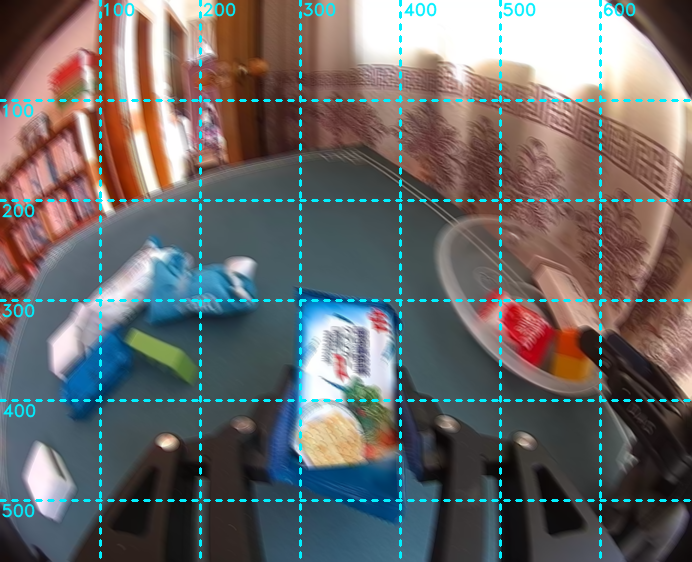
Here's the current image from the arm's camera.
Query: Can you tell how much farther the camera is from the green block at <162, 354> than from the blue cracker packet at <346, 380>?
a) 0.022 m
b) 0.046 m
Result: b)
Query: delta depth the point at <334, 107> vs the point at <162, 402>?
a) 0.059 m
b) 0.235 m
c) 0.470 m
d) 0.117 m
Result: c)
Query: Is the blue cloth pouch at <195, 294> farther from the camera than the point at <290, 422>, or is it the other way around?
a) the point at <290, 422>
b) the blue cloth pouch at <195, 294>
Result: b)
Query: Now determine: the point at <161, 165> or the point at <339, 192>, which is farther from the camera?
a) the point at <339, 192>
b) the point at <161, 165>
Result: b)
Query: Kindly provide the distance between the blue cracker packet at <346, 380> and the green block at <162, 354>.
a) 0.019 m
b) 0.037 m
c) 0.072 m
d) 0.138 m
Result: d)
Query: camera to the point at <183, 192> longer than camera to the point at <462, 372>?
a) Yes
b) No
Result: a)
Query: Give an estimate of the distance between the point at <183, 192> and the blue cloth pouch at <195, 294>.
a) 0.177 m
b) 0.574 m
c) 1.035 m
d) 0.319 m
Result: d)
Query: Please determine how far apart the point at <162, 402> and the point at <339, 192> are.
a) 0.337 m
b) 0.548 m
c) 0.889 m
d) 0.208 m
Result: a)
